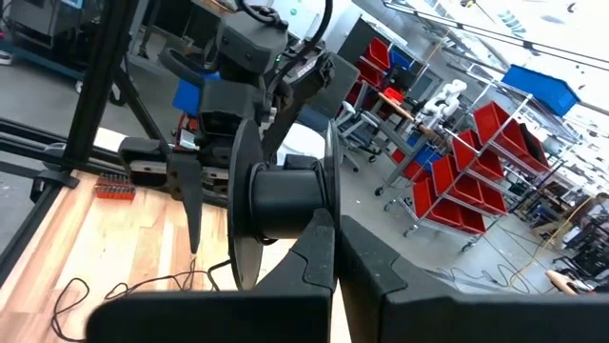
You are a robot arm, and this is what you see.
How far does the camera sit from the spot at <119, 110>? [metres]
2.24 metres
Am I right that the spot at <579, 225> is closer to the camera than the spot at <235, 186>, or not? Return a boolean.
False
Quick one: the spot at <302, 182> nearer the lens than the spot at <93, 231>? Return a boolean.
True
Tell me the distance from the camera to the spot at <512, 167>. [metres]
3.35 metres
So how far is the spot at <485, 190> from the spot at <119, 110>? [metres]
3.65 metres
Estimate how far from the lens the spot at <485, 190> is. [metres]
3.43 metres
